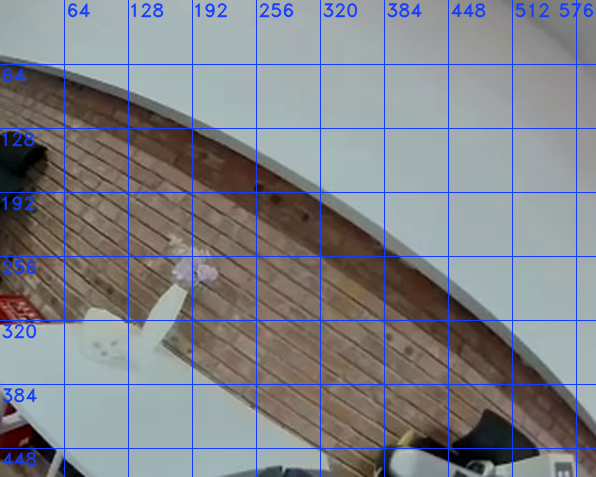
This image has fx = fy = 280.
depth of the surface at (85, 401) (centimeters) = 34.9
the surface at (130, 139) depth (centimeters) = 108.4
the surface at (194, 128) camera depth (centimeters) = 102.2
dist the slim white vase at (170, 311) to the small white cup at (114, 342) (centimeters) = 25.7
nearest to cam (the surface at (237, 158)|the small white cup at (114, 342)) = small white cup at (114, 342)
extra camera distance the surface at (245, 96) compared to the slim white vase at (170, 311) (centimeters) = 19.3
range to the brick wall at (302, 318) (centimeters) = 89.2
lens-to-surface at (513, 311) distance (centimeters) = 78.5
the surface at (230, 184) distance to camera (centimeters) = 102.2
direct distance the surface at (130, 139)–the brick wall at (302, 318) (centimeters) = 97.9
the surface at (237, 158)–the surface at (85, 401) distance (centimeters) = 90.1
